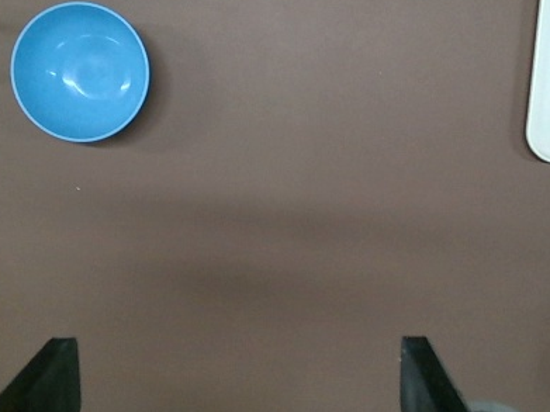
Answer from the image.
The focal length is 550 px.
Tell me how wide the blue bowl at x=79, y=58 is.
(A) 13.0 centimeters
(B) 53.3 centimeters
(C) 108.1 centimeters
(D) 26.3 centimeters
(A)
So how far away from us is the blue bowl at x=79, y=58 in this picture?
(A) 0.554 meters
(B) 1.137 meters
(A)
